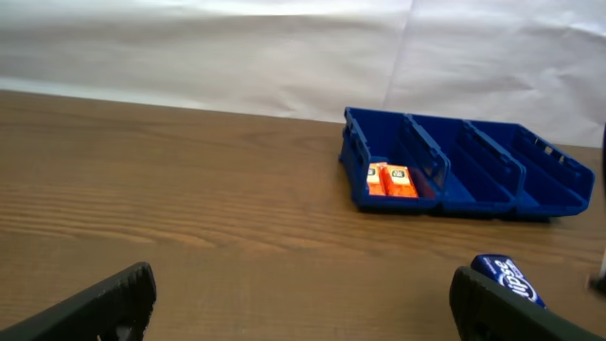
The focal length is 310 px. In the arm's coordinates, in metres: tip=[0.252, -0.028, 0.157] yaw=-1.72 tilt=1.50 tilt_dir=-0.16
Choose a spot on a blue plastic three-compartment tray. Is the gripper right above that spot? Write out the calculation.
Blue plastic three-compartment tray: pixel (489, 170)
Spot straight below the gripper: below the picture
Offset right in the picture ≈ 0.261 m
Offset up in the picture ≈ 0.312 m
Picture right, in the arm's axes = (cos(yaw), sin(yaw)) = (cos(-1.72), sin(-1.72)) = (-0.149, -0.989)
Picture up, in the arm's axes = (-sin(yaw), cos(yaw)) = (0.989, -0.149)
Move = offset right * picture right + offset up * picture up = 0.261 * (-0.149, -0.989) + 0.312 * (0.989, -0.149) = (0.270, -0.305) m
Goal = tip + move = (0.252, -0.028) + (0.270, -0.305) = (0.522, -0.333) m
Length of the move = sqrt(0.270^2 + (-0.305)^2) = 0.407 m
Lined up (within 0.02 m)? 0.407 >= 0.02, so no
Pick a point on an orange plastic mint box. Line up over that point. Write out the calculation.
Orange plastic mint box: pixel (399, 185)
Spot straight below the gripper: below the picture
Offset right in the picture ≈ 0.132 m
Offset up in the picture ≈ 0.276 m
Picture right, in the arm's axes = (cos(yaw), sin(yaw)) = (cos(-1.72), sin(-1.72)) = (-0.149, -0.989)
Picture up, in the arm's axes = (-sin(yaw), cos(yaw)) = (0.989, -0.149)
Move = offset right * picture right + offset up * picture up = 0.132 * (-0.149, -0.989) + 0.276 * (0.989, -0.149) = (0.253, -0.172) m
Goal = tip + move = (0.252, -0.028) + (0.253, -0.172) = (0.505, -0.200) m
Length of the move = sqrt(0.253^2 + (-0.172)^2) = 0.306 m
Already lined up (within 0.02 m)? 0.306 >= 0.02, so no
